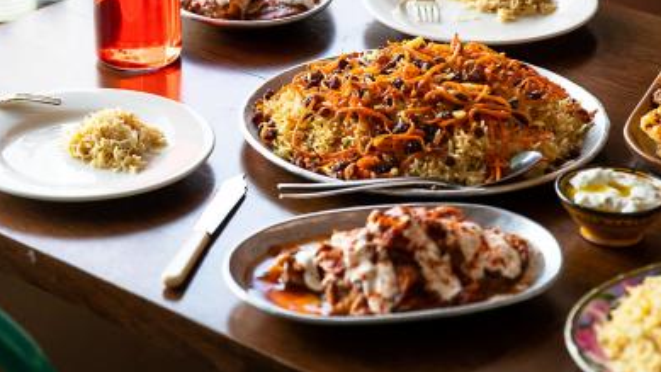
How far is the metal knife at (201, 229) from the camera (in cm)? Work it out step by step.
Edges: (244, 176), (164, 295)
Actual size parallel to the image plane ≈ 11.6 cm
Apparent size = √((244 - 164)² + (295 - 176)²) = 143 px
Focal length ≈ 1610 px
Depth = focal length · actual size / apparent size = 1610 · 11.6 / 143 = 130.6 cm
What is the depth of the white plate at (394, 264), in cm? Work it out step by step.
Edges: (225, 279), (563, 253)
Actual size parallel to the image plane ≈ 25.7 cm
Apparent size = √((563 - 225)² + (279 - 253)²) = 339 px
Depth = focal length · actual size / apparent size = 1610 · 25.7 / 339 = 122.1 cm
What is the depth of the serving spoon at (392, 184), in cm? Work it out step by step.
Edges: (281, 196), (541, 161)
Actual size parallel to the image plane ≈ 21.8 cm
Apparent size = √((541 - 281)² + (196 - 161)²) = 262 px
Depth = focal length · actual size / apparent size = 1610 · 21.8 / 262 = 134.0 cm
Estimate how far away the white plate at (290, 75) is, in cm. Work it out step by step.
Edges: (243, 132), (610, 118)
Actual size parallel to the image plane ≈ 31.9 cm
Apparent size = √((610 - 243)² + (132 - 118)²) = 367 px
Depth = focal length · actual size / apparent size = 1610 · 31.9 / 367 = 139.9 cm
